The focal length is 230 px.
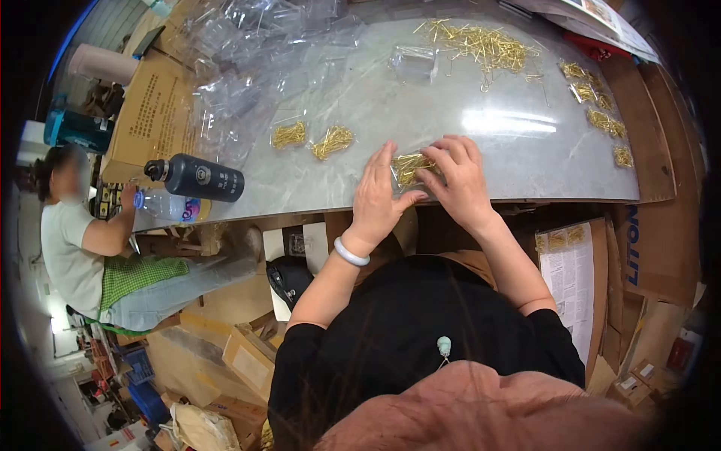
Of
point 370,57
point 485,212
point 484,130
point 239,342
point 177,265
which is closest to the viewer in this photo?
point 485,212

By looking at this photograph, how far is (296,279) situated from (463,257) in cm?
44.3

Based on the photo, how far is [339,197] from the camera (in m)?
0.384

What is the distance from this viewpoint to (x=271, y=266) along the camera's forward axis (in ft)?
2.219

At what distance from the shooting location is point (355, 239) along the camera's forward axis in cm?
34.2

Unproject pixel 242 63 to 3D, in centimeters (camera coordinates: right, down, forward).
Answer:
(-29.2, -40.7, 39.3)

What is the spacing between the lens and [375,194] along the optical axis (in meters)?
0.318

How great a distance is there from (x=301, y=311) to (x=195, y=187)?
27.7cm

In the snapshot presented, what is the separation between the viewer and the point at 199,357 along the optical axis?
1.302 metres

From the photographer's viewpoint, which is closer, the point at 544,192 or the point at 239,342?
the point at 544,192

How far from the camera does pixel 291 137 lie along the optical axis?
1.283ft

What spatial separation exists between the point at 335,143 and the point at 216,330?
1.640m

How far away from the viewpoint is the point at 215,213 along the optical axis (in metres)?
0.436

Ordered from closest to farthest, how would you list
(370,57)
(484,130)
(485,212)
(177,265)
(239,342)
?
(485,212) < (484,130) < (370,57) < (177,265) < (239,342)

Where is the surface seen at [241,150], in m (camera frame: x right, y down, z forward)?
(-0.260, -0.172, 0.420)

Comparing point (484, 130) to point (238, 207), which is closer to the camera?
point (484, 130)

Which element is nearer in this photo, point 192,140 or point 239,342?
point 192,140

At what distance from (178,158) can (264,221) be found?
96.2cm

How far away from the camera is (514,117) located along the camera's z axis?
0.318 meters

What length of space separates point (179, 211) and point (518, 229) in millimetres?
952

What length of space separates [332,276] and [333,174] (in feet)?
0.561

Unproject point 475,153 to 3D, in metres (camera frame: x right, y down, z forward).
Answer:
(0.162, -0.113, 0.290)

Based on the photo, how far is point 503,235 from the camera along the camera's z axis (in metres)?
0.295
